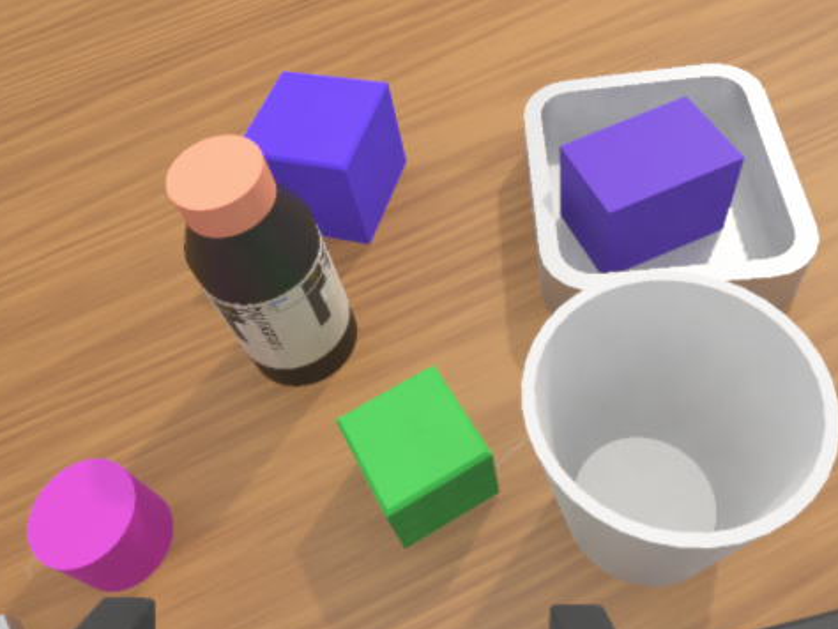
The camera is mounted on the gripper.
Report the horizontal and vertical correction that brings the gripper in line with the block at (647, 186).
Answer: right 0.092 m; up 0.086 m
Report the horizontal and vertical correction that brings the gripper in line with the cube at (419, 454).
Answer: right 0.012 m; up 0.001 m
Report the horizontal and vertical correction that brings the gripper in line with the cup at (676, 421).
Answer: right 0.094 m; up 0.009 m
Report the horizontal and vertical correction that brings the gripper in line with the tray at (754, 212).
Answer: right 0.146 m; up 0.079 m
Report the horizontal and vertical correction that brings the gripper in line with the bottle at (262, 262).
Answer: left 0.037 m; up 0.060 m
